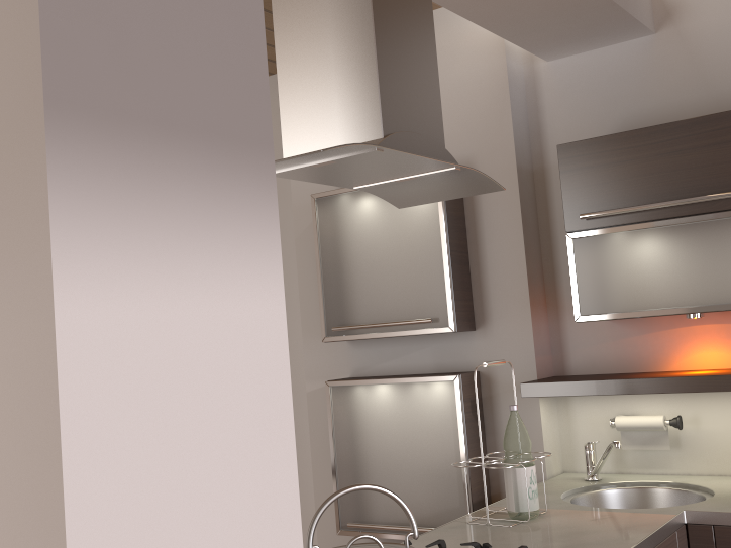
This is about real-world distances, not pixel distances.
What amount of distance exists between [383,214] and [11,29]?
7.97 ft

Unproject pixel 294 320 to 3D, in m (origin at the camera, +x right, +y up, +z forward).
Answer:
(-0.32, -0.21, 4.04)

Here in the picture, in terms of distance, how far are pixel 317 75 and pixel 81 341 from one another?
970mm

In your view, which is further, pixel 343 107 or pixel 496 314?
pixel 496 314

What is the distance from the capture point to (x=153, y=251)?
110 cm

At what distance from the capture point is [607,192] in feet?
9.58

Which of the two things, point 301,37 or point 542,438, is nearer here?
point 301,37

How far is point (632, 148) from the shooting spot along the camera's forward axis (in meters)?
2.87

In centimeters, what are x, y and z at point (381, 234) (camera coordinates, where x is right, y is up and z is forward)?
(6, 15, 341)

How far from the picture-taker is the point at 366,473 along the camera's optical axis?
343cm

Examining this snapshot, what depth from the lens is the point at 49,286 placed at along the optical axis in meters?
0.98

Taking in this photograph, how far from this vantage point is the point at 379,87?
173 centimetres

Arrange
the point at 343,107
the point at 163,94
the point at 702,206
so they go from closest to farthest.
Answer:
the point at 163,94, the point at 343,107, the point at 702,206

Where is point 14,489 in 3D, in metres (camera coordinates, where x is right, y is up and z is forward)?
(-0.40, -0.24, 1.01)

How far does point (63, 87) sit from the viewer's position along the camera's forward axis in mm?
1013

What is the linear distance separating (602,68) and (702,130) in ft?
2.00

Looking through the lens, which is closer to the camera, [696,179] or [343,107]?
[343,107]

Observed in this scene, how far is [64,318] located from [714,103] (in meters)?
2.62

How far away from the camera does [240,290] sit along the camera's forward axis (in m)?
1.23

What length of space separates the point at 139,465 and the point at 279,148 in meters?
3.16

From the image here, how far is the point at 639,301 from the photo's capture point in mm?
2862

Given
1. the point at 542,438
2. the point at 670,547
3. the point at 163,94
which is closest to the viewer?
the point at 163,94

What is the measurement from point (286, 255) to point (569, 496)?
172 centimetres
